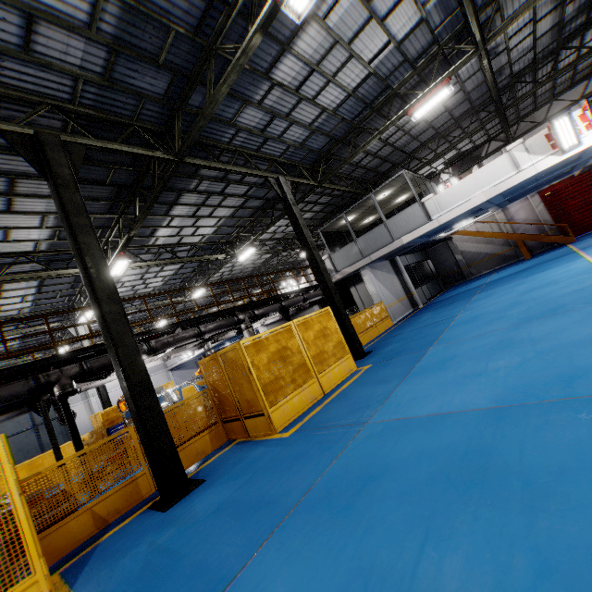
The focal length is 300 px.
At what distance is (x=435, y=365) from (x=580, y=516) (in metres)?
4.65

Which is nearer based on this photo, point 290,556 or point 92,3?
point 290,556

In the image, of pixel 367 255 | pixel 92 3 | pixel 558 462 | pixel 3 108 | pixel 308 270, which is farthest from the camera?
pixel 308 270

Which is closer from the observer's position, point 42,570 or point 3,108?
point 42,570

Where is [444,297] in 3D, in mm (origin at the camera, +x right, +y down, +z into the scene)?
(9788, 91, 19516)

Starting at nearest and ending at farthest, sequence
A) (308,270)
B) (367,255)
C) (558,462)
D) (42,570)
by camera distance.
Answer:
1. (558,462)
2. (42,570)
3. (367,255)
4. (308,270)

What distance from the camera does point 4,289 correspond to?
13.9 m

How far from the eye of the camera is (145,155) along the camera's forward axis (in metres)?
8.18

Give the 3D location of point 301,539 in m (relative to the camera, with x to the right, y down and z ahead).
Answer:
(0.05, 2.47, 2.99)

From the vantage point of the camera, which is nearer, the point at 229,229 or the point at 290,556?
the point at 290,556

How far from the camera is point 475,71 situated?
516 inches

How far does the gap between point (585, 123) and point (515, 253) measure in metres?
13.5

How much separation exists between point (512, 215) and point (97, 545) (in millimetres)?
28099

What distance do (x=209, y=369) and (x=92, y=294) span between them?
11.0 feet

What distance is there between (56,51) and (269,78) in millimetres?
5172

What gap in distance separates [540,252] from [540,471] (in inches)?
941

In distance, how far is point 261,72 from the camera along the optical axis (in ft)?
28.0

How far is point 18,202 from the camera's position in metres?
9.36

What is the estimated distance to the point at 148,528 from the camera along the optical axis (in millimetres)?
4777

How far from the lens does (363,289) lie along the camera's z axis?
72.3 ft

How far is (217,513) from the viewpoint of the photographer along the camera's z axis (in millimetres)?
4262

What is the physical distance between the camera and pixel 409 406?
5.02 m

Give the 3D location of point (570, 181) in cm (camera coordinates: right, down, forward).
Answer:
(1852, -771, 1998)
